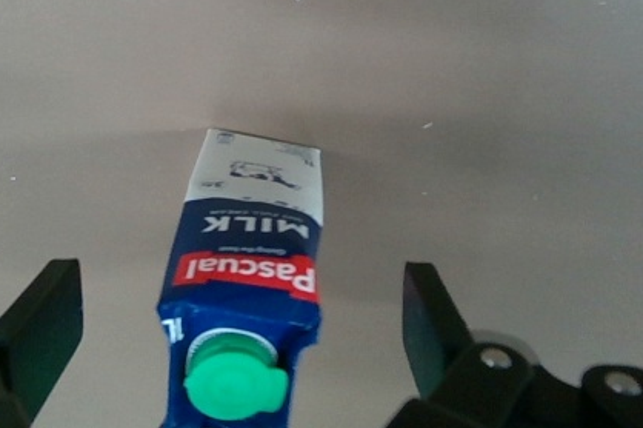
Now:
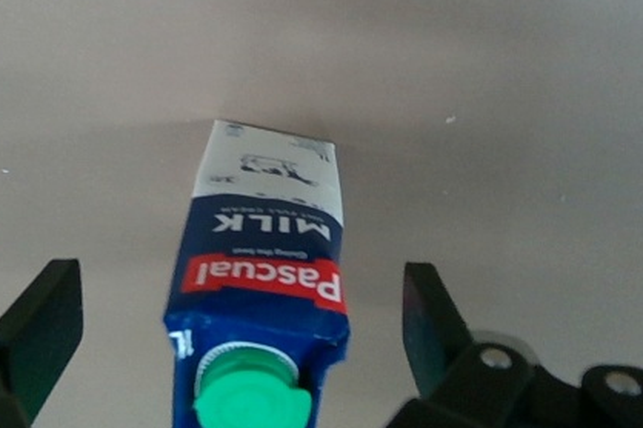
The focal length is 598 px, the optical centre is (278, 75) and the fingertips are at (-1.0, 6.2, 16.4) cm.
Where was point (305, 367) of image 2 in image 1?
[282, 349]
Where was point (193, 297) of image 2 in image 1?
[182, 290]
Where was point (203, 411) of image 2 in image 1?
[193, 389]
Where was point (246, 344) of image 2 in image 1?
[230, 330]
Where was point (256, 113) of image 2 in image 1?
[246, 121]
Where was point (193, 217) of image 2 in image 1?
[185, 219]
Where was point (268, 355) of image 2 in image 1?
[249, 339]
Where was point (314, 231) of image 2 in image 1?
[293, 230]
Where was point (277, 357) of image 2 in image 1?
[257, 342]
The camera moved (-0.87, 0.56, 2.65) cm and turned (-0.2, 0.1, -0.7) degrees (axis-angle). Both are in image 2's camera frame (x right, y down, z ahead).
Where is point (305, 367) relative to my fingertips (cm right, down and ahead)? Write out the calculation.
Same point in image 1: (282, 349)
Lens distortion: small
Without the rotation = (282, 349) rotated by (0.2, -0.1, 0.7) degrees = (278, 346)
Shift in x = 278 - 305 = -27 px
Pixels from centre = 278 - 278 = 0 px
Depth = (focal length * move right - pixels from centre * move ahead) / shift = (598 * (-0.87) - 0 * 2.65) / (-27) = (-520.26 - 0) / (-27) = -520.26 / (-27) = 19.3 cm
Right of the camera = (x - centre x) * depth / focal length = (305 - 278) * 19.3 / 598 = 0.9 cm
Down from the camera = (y - centre y) * depth / focal length = (367 - 75) * 19.3 / 598 = 9.4 cm
From the fingertips = (right, down, depth) - fingertips = (0.9, 9.4, 19.3) - (-1.0, 6.2, 16.4) = (1.9, 3.2, 2.9) cm
If I closed now, would that point be between the fingertips? no
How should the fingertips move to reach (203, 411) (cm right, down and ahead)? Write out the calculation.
Same point in image 1: (193, 389)
Lens distortion: small
Without the rotation = (193, 389) rotated by (0.2, -0.1, 0.7) degrees = (188, 385)
Shift in y = 385 - 411 = -26 px
Pixels from centre = 385 - 75 = 310 px
Depth = (focal length * move down - pixels from centre * move ahead) / shift = (598 * 0.56 - 310 * 2.65) / (-26) = (334.88 - 821.5) / (-26) = -486.62 / (-26) = 18.7 cm
Right of the camera = (x - centre x) * depth / focal length = (203 - 278) * 18.7 / 598 = -2.3 cm
Down from the camera = (y - centre y) * depth / focal length = (411 - 75) * 18.7 / 598 = 10.5 cm
From the fingertips = (right, down, depth) - fingertips = (-2.3, 10.5, 18.7) - (-1.0, 6.2, 16.4) = (-1.3, 4.3, 2.3) cm
If I closed now, would that point be between the fingertips? no
